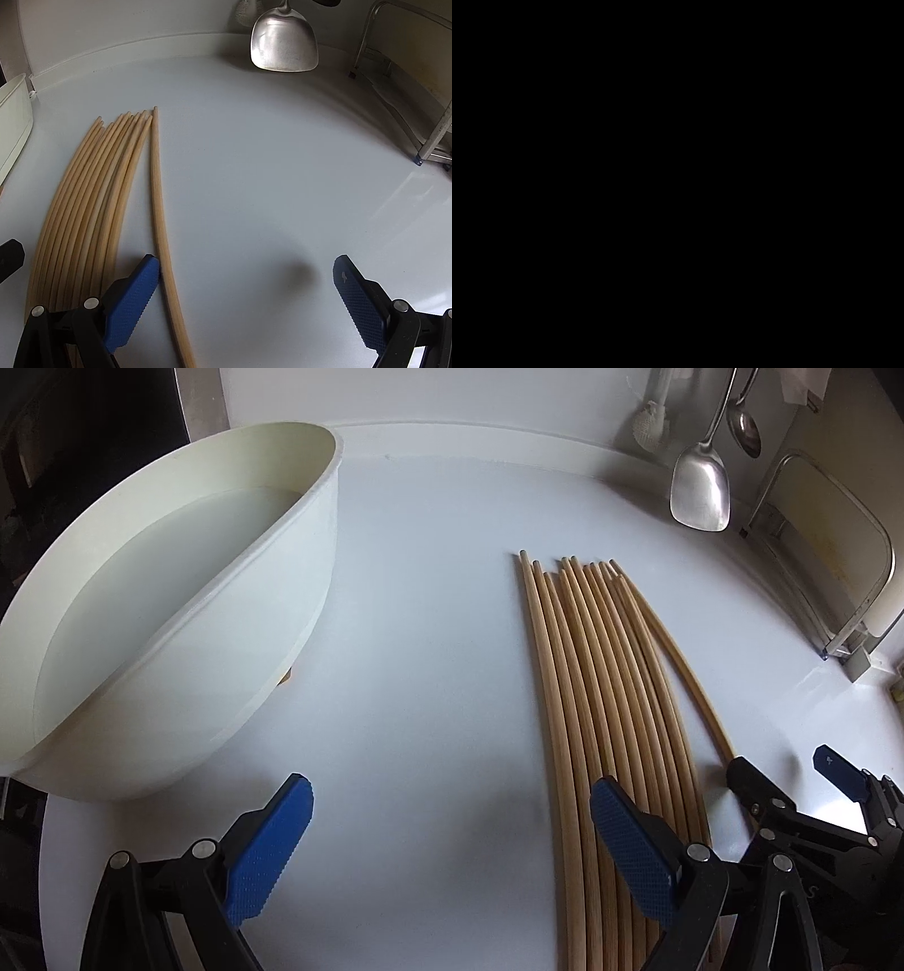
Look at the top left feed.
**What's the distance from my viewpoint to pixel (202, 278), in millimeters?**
About 114 millimeters.

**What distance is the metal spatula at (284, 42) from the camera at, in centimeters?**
It's 23.8 centimeters away.

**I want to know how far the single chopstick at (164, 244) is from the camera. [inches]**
4.9 inches from the camera.

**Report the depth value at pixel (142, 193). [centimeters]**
I'd estimate 15.0 centimeters.

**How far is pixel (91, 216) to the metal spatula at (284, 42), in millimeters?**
It comes to 287 millimeters.

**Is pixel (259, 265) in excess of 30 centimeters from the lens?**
no

